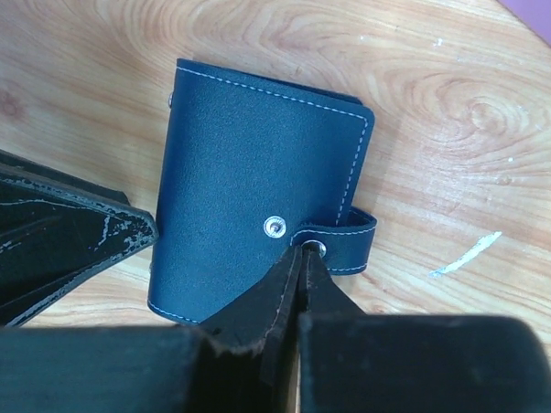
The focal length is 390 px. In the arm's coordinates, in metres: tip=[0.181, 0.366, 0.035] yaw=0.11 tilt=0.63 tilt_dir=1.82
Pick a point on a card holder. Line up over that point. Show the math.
Card holder: pixel (269, 136)
Spot straight below the gripper: (310, 238)
Gap right in the image: about -0.011 m
Gap up in the image: about 0.044 m
Image right, in the arm's axes = (cos(yaw), sin(yaw)) = (cos(0.11), sin(0.11)) = (0.994, 0.110)
Image up, in the arm's axes = (-sin(yaw), cos(yaw)) = (-0.110, 0.994)
Move = gap right * image right + gap up * image up = -0.011 * (0.994, 0.110) + 0.044 * (-0.110, 0.994) = (-0.016, 0.043) m
Target = tip + move = (0.181, 0.366) + (-0.016, 0.043) = (0.165, 0.409) m
Distance to move = sqrt((-0.016)^2 + 0.043^2) = 0.046 m
Lined up already (within 0.02 m)? 0.046 >= 0.02, so no
